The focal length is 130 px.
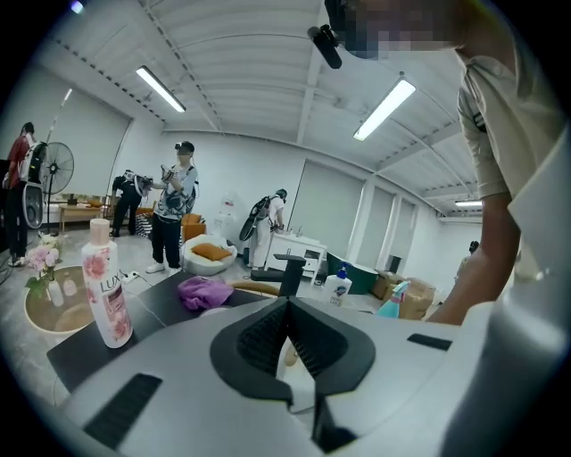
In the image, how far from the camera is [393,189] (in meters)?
2.94

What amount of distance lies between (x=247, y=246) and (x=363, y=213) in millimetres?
2798

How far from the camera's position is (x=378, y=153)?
2.27 m

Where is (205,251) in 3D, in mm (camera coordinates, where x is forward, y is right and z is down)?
(1932, -1269, 349)

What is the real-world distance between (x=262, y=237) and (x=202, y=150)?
2.75m

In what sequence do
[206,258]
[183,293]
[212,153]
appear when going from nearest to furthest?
[183,293] < [206,258] < [212,153]

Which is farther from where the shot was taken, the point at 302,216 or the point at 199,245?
the point at 302,216

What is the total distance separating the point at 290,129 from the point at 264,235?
2.26 meters

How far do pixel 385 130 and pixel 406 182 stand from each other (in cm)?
186.5

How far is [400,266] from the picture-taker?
3166mm

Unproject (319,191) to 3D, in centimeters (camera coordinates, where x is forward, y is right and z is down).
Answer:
(303.0, 79.3, -88.6)

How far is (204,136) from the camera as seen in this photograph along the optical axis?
107.37 inches

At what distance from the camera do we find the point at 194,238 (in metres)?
2.20

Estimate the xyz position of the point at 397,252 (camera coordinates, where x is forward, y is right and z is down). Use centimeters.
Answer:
(310.4, 311.5, 64.1)

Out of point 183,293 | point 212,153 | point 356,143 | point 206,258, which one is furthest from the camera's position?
point 212,153

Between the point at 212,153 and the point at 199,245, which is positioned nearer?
the point at 199,245

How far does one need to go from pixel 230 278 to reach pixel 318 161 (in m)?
3.05

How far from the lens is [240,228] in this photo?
2.94m

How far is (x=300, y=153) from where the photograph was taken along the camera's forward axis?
2879mm

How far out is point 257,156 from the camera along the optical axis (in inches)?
111.98

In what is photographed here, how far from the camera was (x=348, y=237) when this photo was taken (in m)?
3.13

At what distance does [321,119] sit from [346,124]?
0.44 metres

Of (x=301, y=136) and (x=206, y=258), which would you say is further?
(x=301, y=136)
